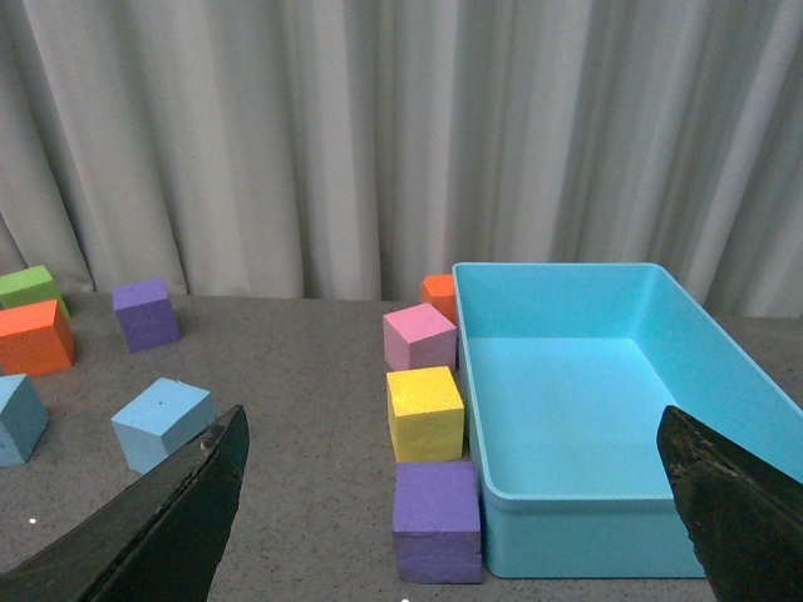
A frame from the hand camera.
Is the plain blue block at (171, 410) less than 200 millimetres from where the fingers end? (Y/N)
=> N.
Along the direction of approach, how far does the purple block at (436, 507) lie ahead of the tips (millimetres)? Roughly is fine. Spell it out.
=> One hundred fifty-four millimetres.
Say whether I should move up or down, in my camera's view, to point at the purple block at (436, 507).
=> Down.
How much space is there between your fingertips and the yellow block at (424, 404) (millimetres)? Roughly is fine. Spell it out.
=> Three hundred thirty-five millimetres.
